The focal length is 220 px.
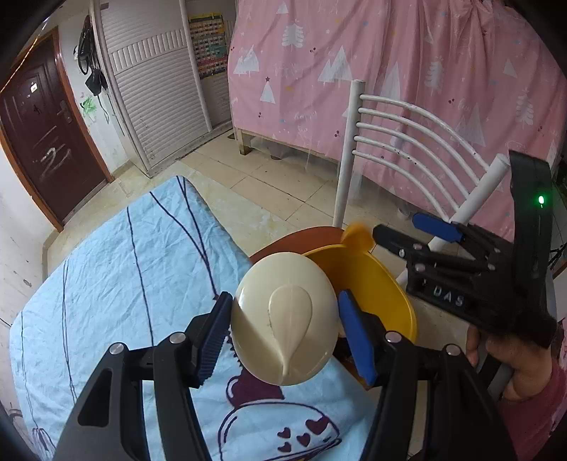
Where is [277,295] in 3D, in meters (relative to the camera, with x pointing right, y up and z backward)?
(-0.004, -0.027, -0.109)

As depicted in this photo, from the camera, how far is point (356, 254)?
1.165 ft

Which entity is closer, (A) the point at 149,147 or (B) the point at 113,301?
(B) the point at 113,301

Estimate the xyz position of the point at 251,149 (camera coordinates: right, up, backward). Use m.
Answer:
(-0.284, 0.781, -1.717)

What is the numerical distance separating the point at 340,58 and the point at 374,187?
0.766 meters

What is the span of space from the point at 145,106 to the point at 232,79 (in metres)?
0.749

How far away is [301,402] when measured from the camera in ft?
0.446

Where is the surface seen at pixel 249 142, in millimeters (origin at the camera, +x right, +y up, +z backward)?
(-293, 815, -1644)

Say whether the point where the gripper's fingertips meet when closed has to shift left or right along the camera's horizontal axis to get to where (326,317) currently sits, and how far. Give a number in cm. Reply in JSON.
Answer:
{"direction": "right", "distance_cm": 2.3}

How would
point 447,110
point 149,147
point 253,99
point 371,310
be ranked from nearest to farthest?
point 371,310
point 447,110
point 253,99
point 149,147

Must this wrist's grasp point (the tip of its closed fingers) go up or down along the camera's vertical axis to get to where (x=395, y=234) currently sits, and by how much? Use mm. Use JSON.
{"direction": "up", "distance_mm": 40}

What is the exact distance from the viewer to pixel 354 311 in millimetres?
96

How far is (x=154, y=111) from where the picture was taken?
1.310 m

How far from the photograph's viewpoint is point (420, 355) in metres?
0.067

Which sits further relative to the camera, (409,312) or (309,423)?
(409,312)

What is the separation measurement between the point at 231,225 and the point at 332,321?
119.8cm

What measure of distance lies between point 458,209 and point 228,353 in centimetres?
42.6

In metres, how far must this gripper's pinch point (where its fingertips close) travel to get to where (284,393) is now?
0.084

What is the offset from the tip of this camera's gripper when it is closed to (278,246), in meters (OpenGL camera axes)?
(-0.020, 0.020, -0.501)

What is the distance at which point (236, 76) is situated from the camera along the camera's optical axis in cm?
114.3

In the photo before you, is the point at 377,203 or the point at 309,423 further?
the point at 377,203

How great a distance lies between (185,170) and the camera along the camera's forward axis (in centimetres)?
164.6

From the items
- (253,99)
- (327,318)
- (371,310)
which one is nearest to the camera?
(327,318)

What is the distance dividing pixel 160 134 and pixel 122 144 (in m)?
0.633

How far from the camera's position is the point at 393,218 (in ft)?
3.957

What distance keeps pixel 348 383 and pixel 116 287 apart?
272mm

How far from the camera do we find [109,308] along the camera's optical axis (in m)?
0.187
